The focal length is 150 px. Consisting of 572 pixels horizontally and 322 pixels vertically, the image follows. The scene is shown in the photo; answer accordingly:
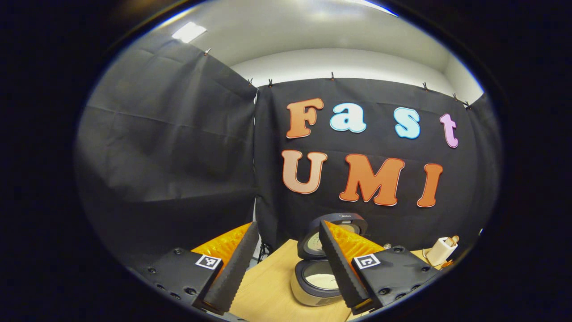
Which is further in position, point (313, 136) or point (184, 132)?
point (313, 136)

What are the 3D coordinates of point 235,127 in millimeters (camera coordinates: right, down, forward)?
(-335, -260, 881)

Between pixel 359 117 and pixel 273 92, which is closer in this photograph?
pixel 359 117

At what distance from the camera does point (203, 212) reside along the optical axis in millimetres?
645

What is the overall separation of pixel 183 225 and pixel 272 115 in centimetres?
104.5

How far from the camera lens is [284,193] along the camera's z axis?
102.2cm

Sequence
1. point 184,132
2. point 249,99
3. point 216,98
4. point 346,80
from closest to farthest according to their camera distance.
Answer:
point 184,132 → point 216,98 → point 346,80 → point 249,99

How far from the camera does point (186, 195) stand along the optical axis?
55.8 cm

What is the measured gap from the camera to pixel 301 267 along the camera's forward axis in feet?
1.152

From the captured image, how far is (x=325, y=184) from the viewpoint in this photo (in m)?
0.848

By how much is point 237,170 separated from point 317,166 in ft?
1.703

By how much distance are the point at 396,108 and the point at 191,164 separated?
4.054 ft

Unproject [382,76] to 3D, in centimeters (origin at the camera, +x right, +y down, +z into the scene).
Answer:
(74.5, -74.3, 71.5)

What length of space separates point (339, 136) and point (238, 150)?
25.97 inches

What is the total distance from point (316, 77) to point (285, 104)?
0.376m

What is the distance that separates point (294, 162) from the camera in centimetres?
96.2

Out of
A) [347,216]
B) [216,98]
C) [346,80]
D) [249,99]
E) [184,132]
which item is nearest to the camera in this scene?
[347,216]

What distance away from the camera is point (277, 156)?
1055mm

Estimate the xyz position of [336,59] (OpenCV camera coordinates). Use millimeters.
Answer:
(450, -1024, 893)

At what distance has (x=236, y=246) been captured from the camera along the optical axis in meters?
0.094

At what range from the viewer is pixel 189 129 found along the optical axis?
0.578m

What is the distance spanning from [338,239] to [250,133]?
1.026 metres

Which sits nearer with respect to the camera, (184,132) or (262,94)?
(184,132)
